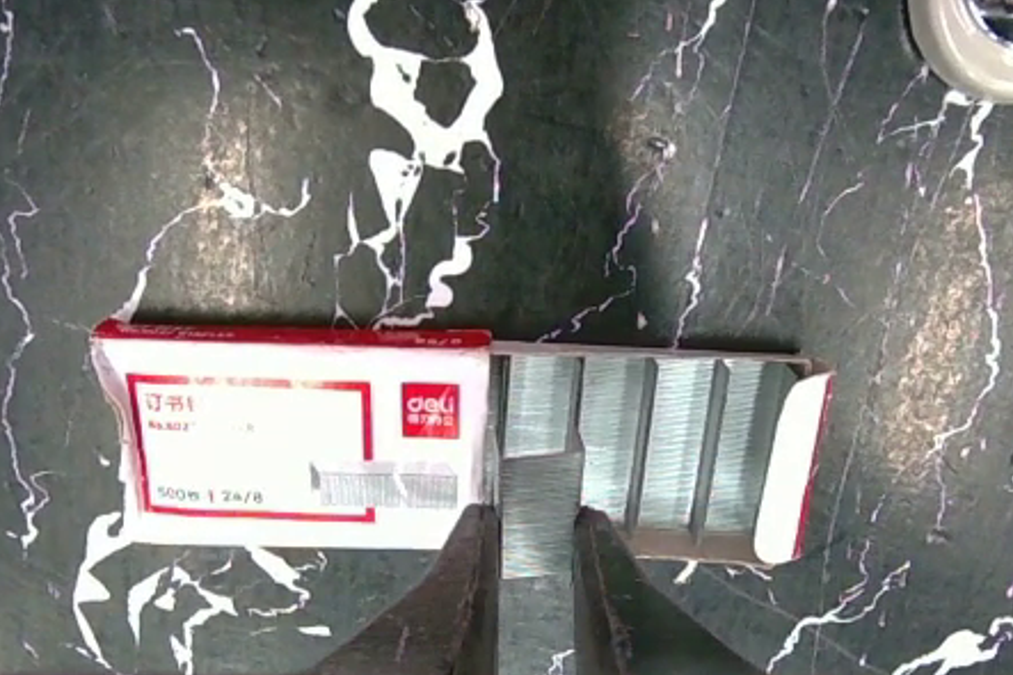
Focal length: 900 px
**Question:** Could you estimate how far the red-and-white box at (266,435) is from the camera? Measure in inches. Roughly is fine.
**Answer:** 6

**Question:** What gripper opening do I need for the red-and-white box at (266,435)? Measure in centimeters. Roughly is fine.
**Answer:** 4

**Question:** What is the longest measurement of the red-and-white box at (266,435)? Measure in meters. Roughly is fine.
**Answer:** 0.06

